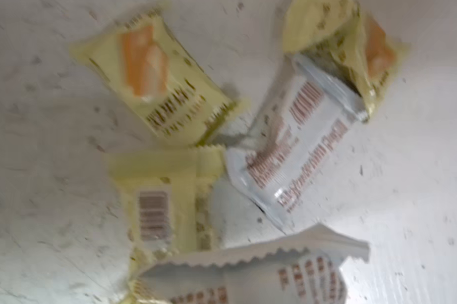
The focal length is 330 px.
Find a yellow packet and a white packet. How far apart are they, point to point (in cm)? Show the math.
Yellow packet: pixel (134, 54), depth ≈ 15.7 cm
White packet: pixel (313, 107), depth ≈ 17.3 cm
Offset in the image plane ≈ 8.9 cm
Depth offset = 17.3 − 15.7 = 1.6 cm
Total distance = √(offset in the image plane² + depth offset²) = √(8.9² + 1.6²) = 9.0 cm
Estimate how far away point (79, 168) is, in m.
0.17
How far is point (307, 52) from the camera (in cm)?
17.4
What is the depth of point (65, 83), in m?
0.17
